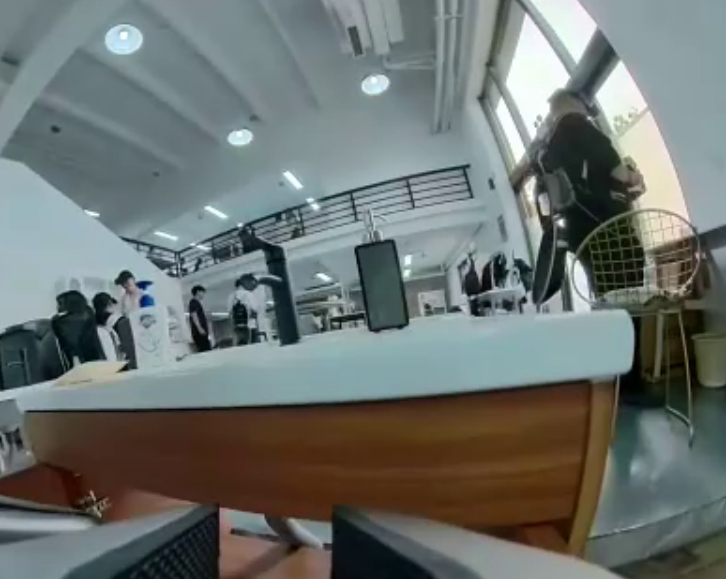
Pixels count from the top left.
distance from the surface at x=278, y=544 to the surface at x=430, y=147?
~24.1 feet
how far between the surface at x=261, y=111 and the surface at x=336, y=252
~12.3 feet
What's nearer the camera in this picture, the surface at x=415, y=353 or the surface at x=529, y=233?
the surface at x=415, y=353
How far from the camera would you say the surface at x=261, y=111 is?
~20.3 feet
What's farther from the viewpoint: the surface at x=278, y=544 or the surface at x=505, y=272?
the surface at x=505, y=272
